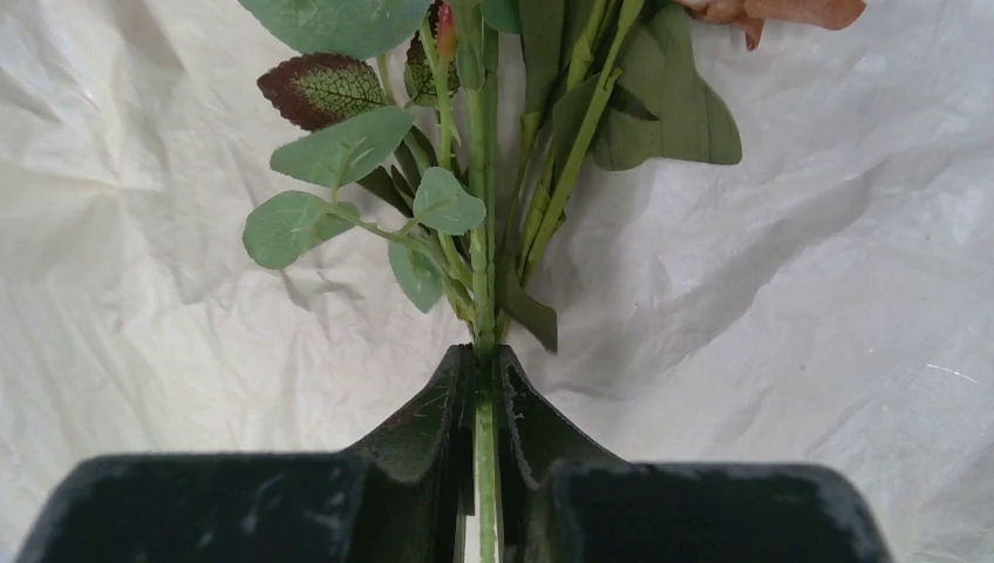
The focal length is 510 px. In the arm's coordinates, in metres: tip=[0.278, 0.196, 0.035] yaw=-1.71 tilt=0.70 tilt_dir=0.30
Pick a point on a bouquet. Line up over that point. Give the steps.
Bouquet: at (623, 106)
Where the gripper would land: (500, 337)
Error right in the image ≈ 0.034 m
Error up in the image ≈ 0.069 m
Image right, in the arm's axes = (cos(yaw), sin(yaw)) = (cos(-1.71), sin(-1.71)) = (-0.139, -0.990)
Image up, in the arm's axes = (-sin(yaw), cos(yaw)) = (0.990, -0.139)
Move = error right × image right + error up × image up = 0.034 × (-0.139, -0.990) + 0.069 × (0.990, -0.139) = (0.064, -0.043) m
Target = tip + move = (0.278, 0.196) + (0.064, -0.043) = (0.342, 0.153) m
Distance to move = √(0.064² + (-0.043)²) = 0.077 m
Lined up before moving (within 0.02 m)? 0.077 ≥ 0.02, so no
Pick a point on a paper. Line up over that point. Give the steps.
Paper: at (768, 287)
Where the gripper would land: (500, 337)
Error right in the image ≈ 0.075 m
Error up in the image ≈ 0.023 m
Image right, in the arm's axes = (cos(yaw), sin(yaw)) = (cos(-1.71), sin(-1.71)) = (-0.139, -0.990)
Image up, in the arm's axes = (-sin(yaw), cos(yaw)) = (0.990, -0.139)
Move = error right × image right + error up × image up = 0.075 × (-0.139, -0.990) + 0.023 × (0.990, -0.139) = (0.012, -0.077) m
Target = tip + move = (0.278, 0.196) + (0.012, -0.077) = (0.290, 0.119) m
Distance to move = √(0.012² + (-0.077)²) = 0.078 m
Lined up before moving (within 0.02 m)? 0.078 ≥ 0.02, so no
